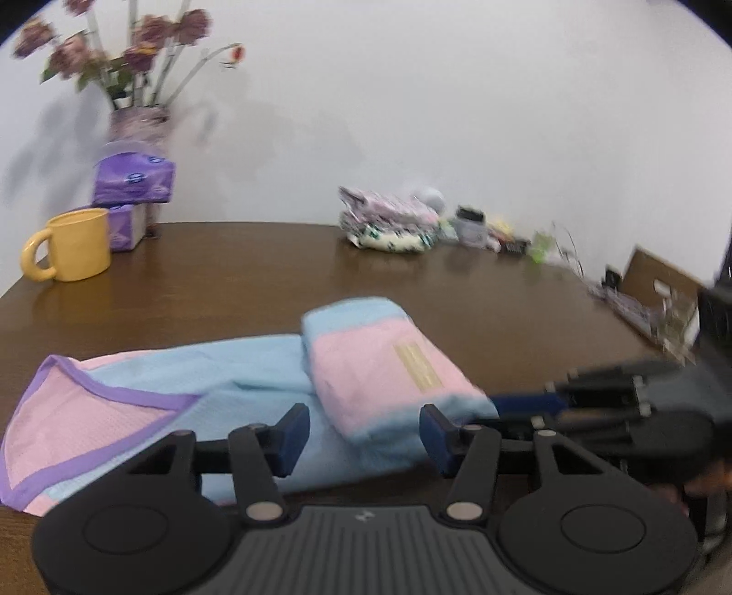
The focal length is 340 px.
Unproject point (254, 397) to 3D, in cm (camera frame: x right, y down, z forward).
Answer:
(-7.4, 4.2, 21.3)

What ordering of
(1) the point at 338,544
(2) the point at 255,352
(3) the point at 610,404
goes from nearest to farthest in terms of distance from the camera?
1. (1) the point at 338,544
2. (3) the point at 610,404
3. (2) the point at 255,352

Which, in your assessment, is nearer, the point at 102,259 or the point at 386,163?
the point at 102,259

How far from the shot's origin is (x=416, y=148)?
0.79 meters

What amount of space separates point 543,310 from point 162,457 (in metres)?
0.57

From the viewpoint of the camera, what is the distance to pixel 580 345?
16.87 inches

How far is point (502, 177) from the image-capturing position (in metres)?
0.92

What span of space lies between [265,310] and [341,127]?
567 millimetres

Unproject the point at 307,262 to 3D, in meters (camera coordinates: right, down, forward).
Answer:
(-0.090, -0.104, 0.505)

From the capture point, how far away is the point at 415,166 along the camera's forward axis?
811 millimetres

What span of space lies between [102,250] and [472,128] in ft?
3.00

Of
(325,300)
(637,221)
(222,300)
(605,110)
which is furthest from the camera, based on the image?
(637,221)

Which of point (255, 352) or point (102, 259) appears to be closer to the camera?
point (255, 352)

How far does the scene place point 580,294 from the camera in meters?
0.70

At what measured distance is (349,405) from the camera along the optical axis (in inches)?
7.84

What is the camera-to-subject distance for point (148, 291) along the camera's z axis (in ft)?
1.10

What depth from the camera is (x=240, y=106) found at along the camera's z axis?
579mm

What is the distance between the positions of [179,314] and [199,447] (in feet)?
0.85

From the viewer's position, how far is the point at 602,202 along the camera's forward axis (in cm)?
114.5

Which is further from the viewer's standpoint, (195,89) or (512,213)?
(512,213)

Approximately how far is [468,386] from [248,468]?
186 mm

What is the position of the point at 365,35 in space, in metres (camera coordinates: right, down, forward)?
(-0.004, -0.693, 0.583)

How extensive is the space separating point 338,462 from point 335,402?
1.50 inches
